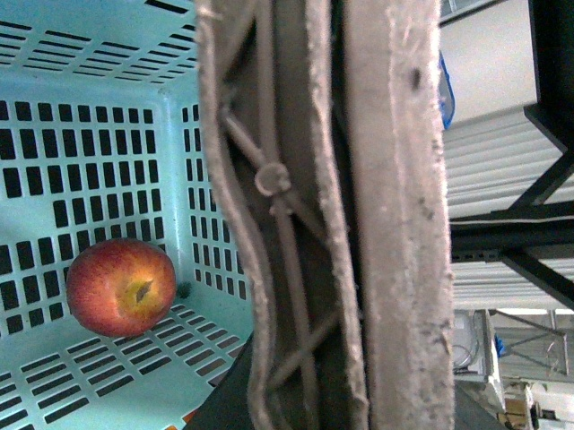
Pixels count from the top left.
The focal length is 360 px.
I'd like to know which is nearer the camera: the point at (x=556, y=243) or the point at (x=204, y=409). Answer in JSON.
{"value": "point at (x=204, y=409)"}
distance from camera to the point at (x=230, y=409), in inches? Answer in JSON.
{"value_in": 2.3}
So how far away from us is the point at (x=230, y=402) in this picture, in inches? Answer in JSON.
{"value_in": 2.3}
